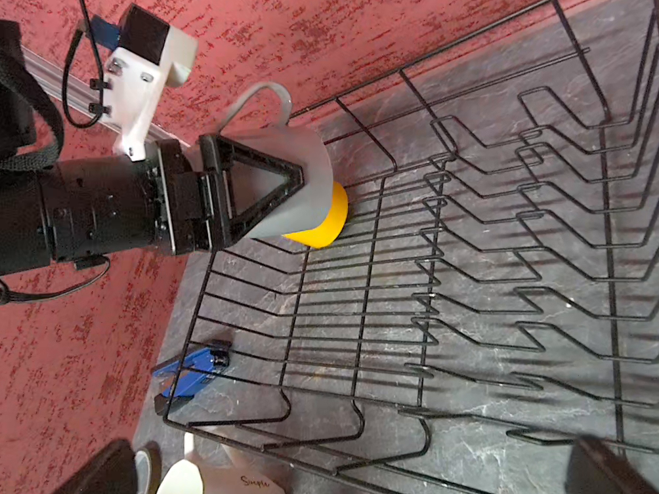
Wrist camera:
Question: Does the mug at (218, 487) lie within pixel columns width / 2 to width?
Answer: no

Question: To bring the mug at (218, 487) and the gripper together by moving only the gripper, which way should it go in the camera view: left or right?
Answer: left

